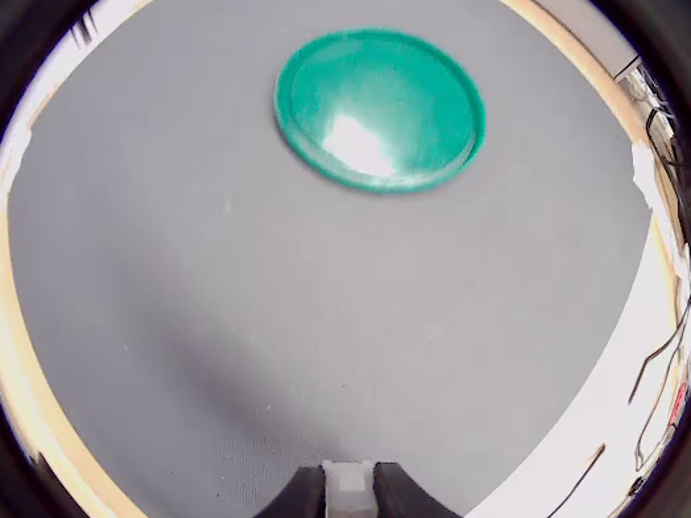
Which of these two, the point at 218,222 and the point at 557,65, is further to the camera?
the point at 557,65

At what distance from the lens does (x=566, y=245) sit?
0.14m

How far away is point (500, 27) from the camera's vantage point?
0.530ft

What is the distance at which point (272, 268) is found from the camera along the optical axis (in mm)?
127

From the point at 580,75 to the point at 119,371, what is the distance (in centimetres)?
33.1

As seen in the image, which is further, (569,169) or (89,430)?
(569,169)

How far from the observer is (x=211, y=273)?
12.5 centimetres

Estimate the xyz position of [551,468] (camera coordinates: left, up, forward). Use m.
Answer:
(-0.106, -0.106, 0.122)

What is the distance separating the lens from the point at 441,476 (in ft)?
0.39

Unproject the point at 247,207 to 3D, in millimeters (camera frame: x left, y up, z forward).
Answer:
(35, 19, 130)

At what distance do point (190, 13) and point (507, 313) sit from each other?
0.783 feet

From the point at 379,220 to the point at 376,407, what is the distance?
0.07 m

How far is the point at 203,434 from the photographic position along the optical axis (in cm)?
11.6

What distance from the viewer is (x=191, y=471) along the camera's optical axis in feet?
0.37

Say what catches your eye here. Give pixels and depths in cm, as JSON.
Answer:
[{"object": "green lid", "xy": [380, 111], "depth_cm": 13.6}]

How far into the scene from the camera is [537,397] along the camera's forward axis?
128mm

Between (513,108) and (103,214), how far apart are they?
0.20 metres
